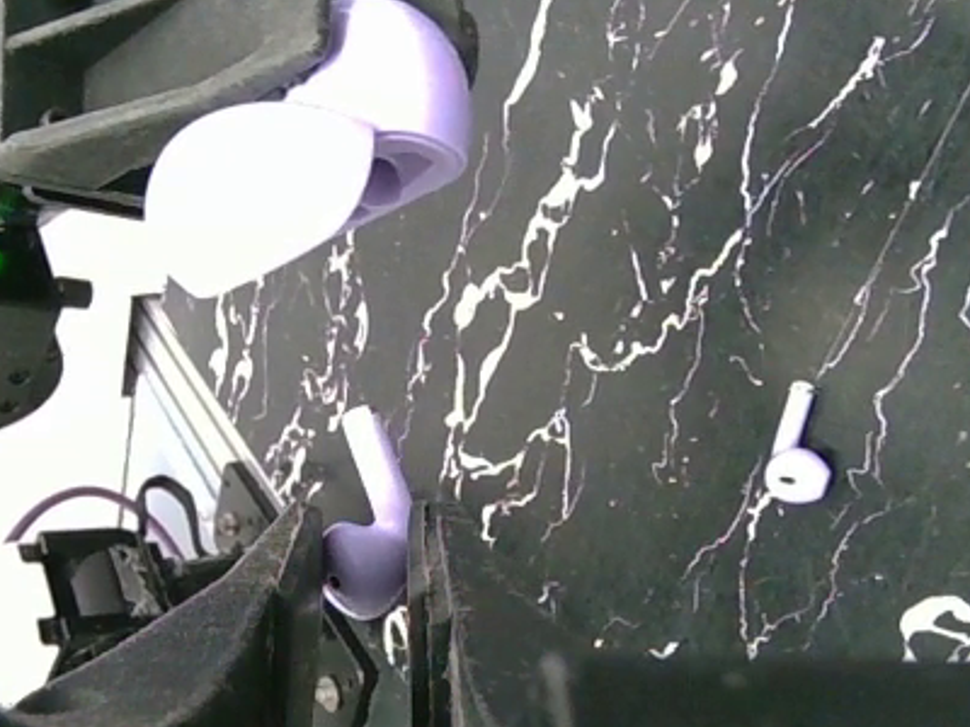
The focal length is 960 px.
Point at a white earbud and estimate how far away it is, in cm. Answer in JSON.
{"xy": [799, 473], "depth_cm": 25.8}
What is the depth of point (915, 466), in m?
0.24
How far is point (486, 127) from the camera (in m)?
0.38
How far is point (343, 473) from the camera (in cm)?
49.9
